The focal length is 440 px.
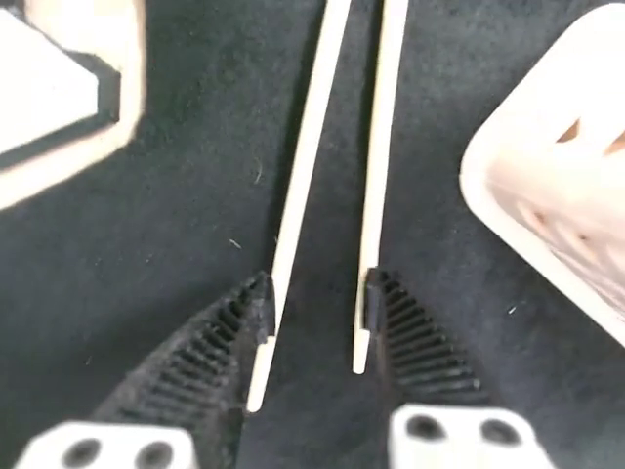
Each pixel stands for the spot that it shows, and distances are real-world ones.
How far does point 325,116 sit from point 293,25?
26 mm

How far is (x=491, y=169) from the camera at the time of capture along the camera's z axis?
5.45 inches

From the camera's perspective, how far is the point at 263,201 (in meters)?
0.138

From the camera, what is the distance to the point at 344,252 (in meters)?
0.146

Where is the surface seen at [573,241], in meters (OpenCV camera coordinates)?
(0.063, 0.003, 0.106)

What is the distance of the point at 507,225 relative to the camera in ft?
0.493

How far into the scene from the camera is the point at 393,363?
3.76 inches

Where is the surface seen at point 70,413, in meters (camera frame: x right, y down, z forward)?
(-0.079, 0.062, 0.148)

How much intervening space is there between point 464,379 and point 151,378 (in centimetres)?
6.3

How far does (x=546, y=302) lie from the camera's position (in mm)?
164

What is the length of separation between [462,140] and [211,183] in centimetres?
8.0

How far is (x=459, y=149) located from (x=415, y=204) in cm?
2.2

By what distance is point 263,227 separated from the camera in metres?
0.140

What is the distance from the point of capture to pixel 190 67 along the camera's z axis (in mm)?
124

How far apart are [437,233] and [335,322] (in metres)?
0.046

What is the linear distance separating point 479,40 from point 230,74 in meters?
0.075

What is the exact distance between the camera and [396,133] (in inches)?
5.42

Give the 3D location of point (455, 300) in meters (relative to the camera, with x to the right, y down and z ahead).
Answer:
(0.053, 0.026, 0.158)
